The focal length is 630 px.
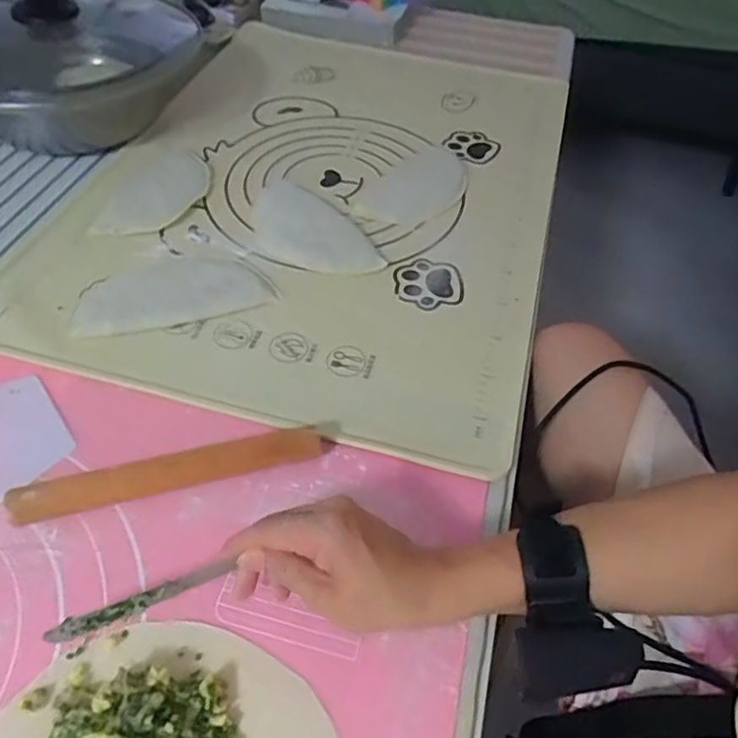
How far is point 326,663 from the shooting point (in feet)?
1.25

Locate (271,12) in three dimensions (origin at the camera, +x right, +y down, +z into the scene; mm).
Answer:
(-160, -584, 1022)

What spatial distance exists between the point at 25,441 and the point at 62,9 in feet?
1.65

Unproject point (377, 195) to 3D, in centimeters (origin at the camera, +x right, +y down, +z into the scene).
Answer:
(0.9, -19.5, 70.3)

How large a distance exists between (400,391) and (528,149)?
82.3 cm

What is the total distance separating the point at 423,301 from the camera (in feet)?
1.98

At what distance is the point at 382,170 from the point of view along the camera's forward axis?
749mm

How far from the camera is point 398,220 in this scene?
26.73 inches

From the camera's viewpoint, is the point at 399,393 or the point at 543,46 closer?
the point at 399,393

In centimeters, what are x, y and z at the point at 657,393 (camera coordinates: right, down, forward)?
(25.5, 2.1, 55.3)

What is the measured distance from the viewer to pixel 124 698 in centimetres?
34.0

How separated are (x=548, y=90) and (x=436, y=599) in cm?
90.5

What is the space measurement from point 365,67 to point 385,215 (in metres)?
0.49

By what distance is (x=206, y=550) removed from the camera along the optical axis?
1.396 feet

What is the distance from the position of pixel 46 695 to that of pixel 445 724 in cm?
23.1

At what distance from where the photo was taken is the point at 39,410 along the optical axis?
49.0 cm

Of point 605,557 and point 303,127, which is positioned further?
point 303,127

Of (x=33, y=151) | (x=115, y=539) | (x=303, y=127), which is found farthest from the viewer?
(x=303, y=127)

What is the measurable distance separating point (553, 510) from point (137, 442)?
0.31 m

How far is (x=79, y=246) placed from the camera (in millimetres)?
619

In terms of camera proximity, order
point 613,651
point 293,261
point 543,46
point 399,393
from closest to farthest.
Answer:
point 613,651 < point 399,393 < point 293,261 < point 543,46

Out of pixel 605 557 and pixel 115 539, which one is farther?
pixel 115 539

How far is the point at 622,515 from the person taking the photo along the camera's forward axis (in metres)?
0.36
